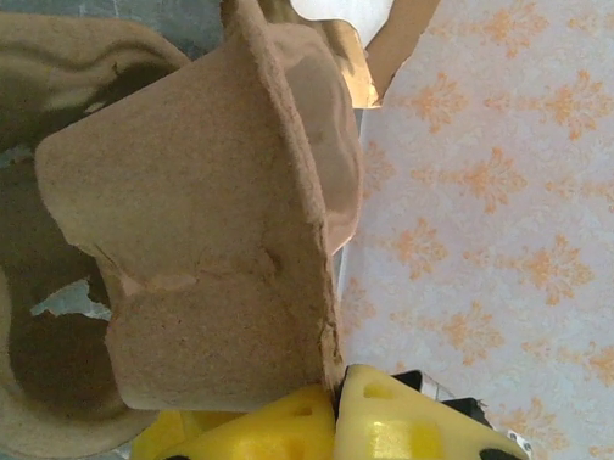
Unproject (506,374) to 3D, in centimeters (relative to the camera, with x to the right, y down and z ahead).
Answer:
(17.8, 12.9, 42.1)

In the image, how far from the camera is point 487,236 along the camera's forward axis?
1.416 feet

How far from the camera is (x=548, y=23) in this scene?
0.411 metres

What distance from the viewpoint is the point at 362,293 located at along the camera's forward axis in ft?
1.605

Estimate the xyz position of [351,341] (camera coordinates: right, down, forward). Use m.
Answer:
(0.046, 0.114, 0.494)

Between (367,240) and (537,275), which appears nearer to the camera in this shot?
(537,275)

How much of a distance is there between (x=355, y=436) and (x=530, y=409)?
16.17 inches

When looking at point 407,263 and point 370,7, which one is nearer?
point 370,7

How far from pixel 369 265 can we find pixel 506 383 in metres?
0.166

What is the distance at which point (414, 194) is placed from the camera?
466 mm

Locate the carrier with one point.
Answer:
[189,268]

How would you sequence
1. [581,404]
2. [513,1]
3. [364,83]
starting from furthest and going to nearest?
[513,1]
[581,404]
[364,83]

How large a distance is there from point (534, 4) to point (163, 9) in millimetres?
356

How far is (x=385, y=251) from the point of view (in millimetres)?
479

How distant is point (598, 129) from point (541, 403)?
0.240 m

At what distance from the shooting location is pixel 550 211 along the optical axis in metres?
0.406

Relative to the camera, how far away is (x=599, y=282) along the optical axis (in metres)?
0.385

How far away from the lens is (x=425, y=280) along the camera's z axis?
45.9 cm
